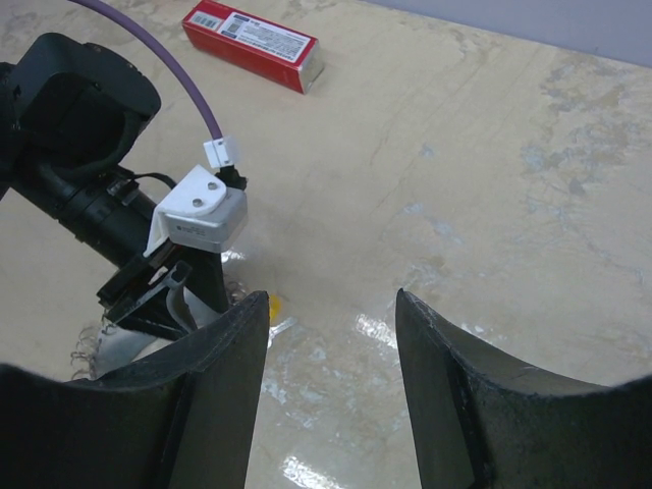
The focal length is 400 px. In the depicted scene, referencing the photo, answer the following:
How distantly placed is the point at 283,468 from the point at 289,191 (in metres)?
0.28

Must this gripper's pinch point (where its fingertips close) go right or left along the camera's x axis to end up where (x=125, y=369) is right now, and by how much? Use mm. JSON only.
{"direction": "left", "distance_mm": 40}

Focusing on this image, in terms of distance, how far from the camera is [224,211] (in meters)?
0.25

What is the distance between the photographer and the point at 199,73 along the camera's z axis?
1.735 feet

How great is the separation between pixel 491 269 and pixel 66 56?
37.0 centimetres

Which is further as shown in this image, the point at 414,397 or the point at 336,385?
the point at 336,385

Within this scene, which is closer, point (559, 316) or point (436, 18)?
point (559, 316)

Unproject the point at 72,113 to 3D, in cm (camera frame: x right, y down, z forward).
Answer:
(-15.7, -8.2, 23.7)

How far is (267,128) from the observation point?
1.588 feet

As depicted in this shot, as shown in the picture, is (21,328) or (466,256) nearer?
(466,256)

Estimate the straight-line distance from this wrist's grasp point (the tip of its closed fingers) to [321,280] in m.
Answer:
0.27

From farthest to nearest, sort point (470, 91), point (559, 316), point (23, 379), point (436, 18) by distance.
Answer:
point (436, 18)
point (470, 91)
point (559, 316)
point (23, 379)

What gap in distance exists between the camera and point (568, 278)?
376mm

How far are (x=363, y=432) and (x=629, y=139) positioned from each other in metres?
0.40

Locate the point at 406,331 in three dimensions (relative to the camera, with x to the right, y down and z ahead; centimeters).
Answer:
(2.3, 2.5, 12.6)

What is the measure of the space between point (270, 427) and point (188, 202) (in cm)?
24.0

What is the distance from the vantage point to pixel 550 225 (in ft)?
1.29

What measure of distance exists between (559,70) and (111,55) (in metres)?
0.45

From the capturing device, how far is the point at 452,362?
8.3cm

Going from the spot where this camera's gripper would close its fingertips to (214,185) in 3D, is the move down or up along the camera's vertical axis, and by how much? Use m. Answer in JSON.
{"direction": "up", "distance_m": 0.060}

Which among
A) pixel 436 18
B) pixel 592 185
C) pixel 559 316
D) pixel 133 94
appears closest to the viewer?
pixel 133 94

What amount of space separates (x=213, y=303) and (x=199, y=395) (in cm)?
31.5

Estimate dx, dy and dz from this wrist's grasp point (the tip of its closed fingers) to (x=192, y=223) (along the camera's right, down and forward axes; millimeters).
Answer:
(-85, -34, 95)

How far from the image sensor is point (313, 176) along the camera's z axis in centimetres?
45.4

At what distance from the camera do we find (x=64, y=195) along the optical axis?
0.27m

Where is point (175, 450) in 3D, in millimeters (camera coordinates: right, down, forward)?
(-25, 32, 64)

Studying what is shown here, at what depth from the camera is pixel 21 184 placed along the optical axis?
0.27 meters
